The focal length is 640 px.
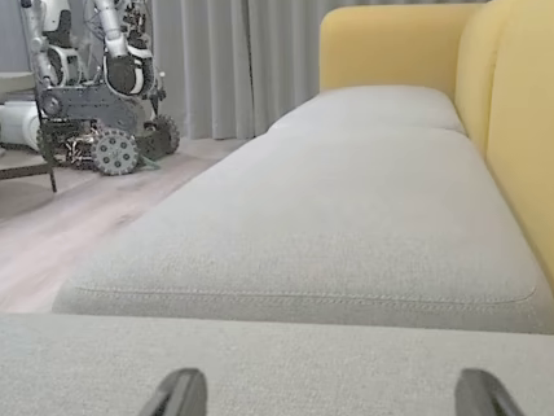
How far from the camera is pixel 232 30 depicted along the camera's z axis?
12.374ft

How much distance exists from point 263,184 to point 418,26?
1.975 metres

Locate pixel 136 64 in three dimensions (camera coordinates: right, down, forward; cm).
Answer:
(-60.7, -60.9, 302.2)

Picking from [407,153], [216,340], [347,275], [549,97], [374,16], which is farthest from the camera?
[374,16]

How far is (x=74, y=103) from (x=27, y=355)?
112.85 inches

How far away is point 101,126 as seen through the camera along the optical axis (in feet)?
10.140

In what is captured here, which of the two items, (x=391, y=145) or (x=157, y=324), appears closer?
(x=157, y=324)

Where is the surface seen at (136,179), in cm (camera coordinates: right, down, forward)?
(-59.2, -11.0, 284.5)

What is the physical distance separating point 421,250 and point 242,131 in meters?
3.239

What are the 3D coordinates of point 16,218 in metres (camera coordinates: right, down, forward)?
(-0.892, 0.044, 2.297)

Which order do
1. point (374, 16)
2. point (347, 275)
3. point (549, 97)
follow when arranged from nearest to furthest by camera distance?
1. point (347, 275)
2. point (549, 97)
3. point (374, 16)

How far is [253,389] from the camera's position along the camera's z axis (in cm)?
36.7

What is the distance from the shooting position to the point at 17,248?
1.967m

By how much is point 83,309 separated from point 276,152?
63.6cm

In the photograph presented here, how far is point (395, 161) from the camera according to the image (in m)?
1.142

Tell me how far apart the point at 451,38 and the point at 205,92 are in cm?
161.9

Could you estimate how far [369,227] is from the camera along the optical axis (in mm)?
755

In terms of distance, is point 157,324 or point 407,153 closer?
point 157,324

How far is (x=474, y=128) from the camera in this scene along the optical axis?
1.741 m

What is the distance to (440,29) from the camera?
2.698 meters

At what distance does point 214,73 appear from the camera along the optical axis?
12.610ft

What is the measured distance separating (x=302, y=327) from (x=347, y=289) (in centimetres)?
16.8
